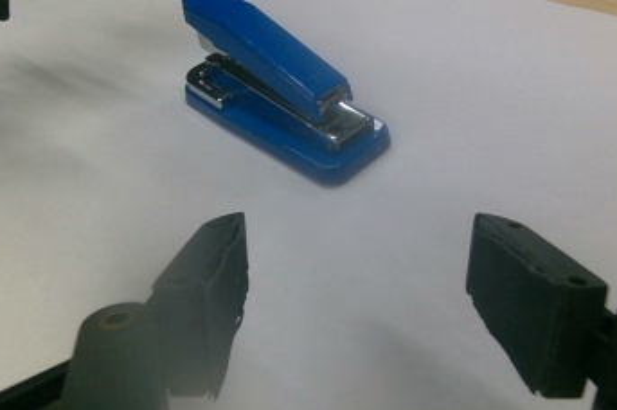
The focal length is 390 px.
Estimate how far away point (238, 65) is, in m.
0.22
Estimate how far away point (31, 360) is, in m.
0.14
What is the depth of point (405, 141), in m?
0.21
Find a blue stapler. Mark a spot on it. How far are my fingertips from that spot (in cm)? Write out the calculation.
Where the fingertips would meet: at (354, 238), depth ≈ 11.2 cm
Blue stapler: at (263, 85), depth ≈ 20.9 cm
Ahead = object depth - fingertip depth = 20.9 - 11.2 = 9.7 cm
Right of the fingertips ≈ -4.1 cm
Down from the fingertips ≈ -7.6 cm
Straight-line distance = √(ahead² + right² + down²) = √(9.7² + (-4.1)² + (-7.6)²) = 13.0 cm
